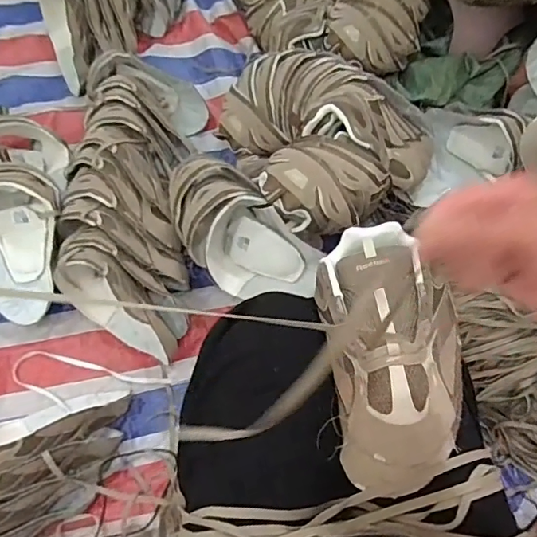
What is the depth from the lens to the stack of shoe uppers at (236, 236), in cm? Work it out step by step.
Edge pixels: (180, 163), (312, 297)
Physical size across the line of sight ≈ 30.6 cm
Size in pixels = √((312 − 180)² + (297 − 163)²) = 188 px
Focal length ≈ 500 px
Distance = focal length × physical size / size in pixels = 500 × 30.6 / 188 = 81.4 cm
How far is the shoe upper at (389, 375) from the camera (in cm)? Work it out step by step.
Edge pixels: (373, 228), (415, 492)
Physical size across the line of sight ≈ 25.0 cm
Size in pixels = √((415 − 373)² + (492 − 228)²) = 267 px
Distance = focal length × physical size / size in pixels = 500 × 25.0 / 267 = 46.8 cm
